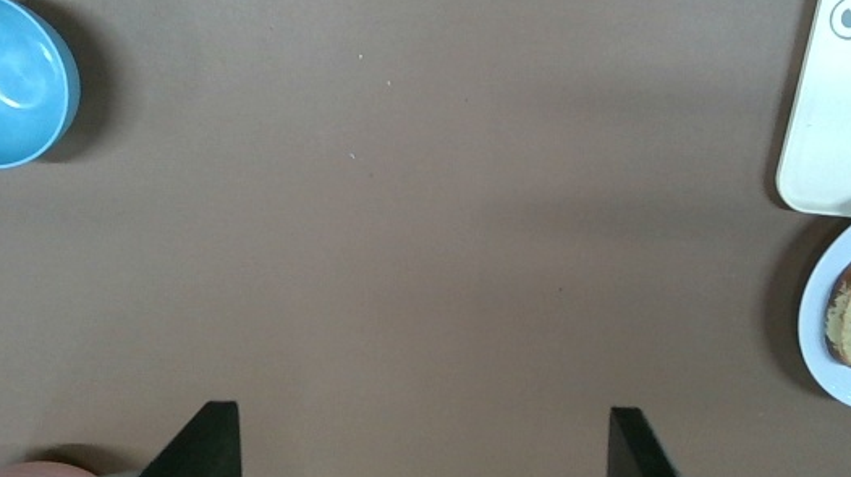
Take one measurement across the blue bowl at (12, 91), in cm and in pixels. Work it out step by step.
Actual size ≈ 12.8 cm
Edges: (11, 0), (11, 165)
Apparent size = 165 - 0 = 165 px
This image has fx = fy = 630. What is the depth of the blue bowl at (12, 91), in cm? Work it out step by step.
Depth = focal length × actual size / apparent size = 630 × 12.8 / 165 = 48.9 cm
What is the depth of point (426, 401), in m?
0.612
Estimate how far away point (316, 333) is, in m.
0.589
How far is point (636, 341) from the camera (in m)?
0.606
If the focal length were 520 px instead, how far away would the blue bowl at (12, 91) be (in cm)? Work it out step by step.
Depth = focal length × actual size / apparent size = 520 × 12.8 / 165 = 40.3 cm
